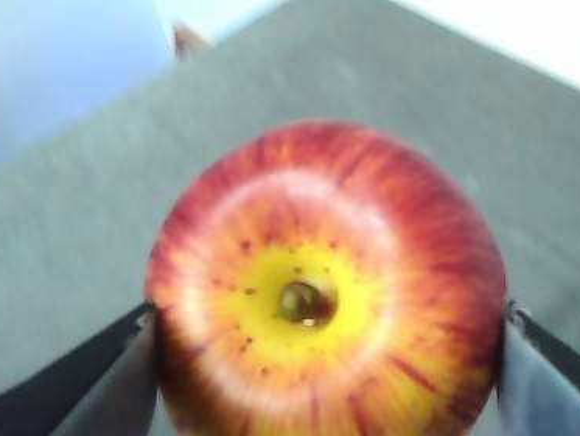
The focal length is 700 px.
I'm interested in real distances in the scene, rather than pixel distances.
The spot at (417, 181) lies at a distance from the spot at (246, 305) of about 3.6 centimetres.
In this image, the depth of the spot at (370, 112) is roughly 80.5 centimetres.
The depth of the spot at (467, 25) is 86.3 centimetres.
